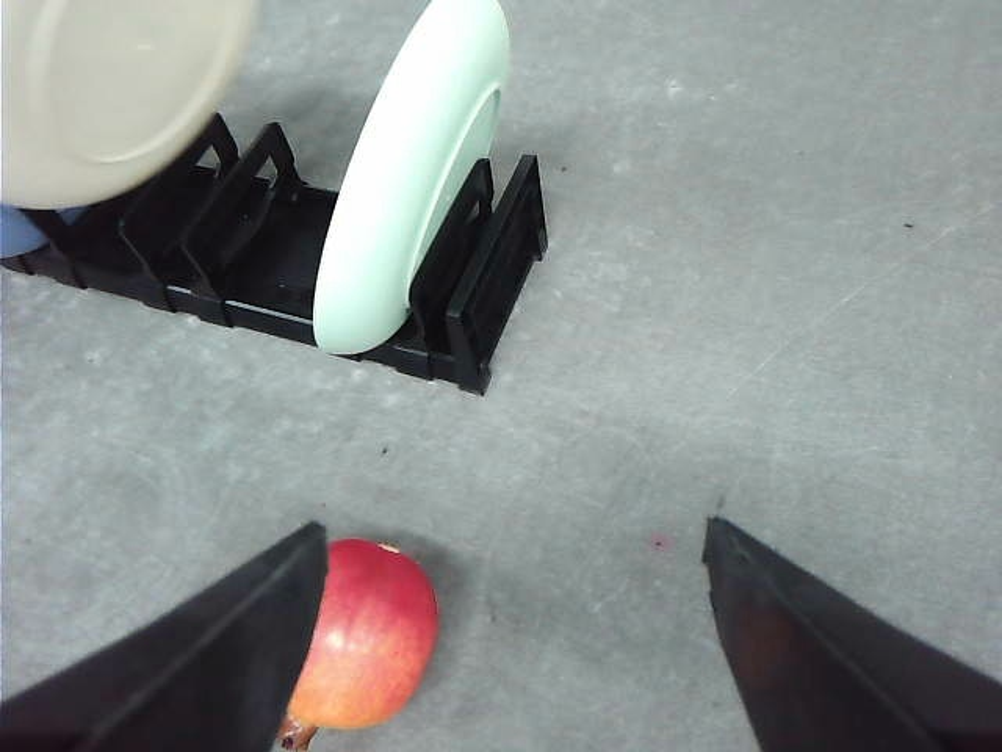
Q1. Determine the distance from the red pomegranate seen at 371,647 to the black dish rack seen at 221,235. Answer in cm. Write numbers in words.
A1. Twenty-eight centimetres

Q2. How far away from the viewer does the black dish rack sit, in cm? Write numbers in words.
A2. Forty-four centimetres

